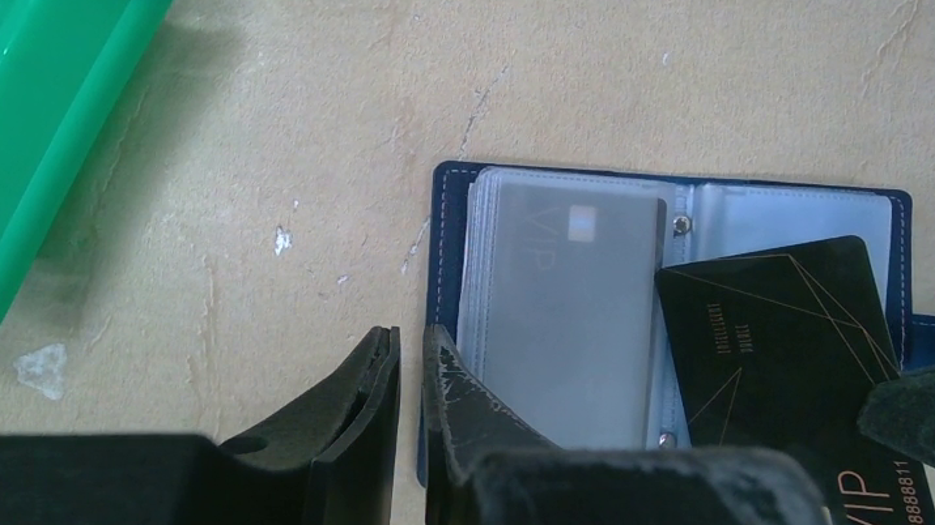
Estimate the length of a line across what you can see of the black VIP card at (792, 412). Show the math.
Physical size: about 4.6 cm
Edges: (691, 438), (869, 393)
Size in the image = sqrt((869 - 691)^2 + (438 - 393)^2) = 184 px
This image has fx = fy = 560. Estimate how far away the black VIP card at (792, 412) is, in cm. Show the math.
Distance = focal length * physical size / size in the image = 560 * 4.6 / 184 = 14.0 cm
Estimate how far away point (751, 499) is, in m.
0.03
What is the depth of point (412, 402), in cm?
18.1
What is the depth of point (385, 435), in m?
0.11
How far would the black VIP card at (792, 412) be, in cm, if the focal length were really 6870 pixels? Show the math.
Distance = focal length * physical size / size in the image = 6870 * 4.6 / 184 = 171.7 cm
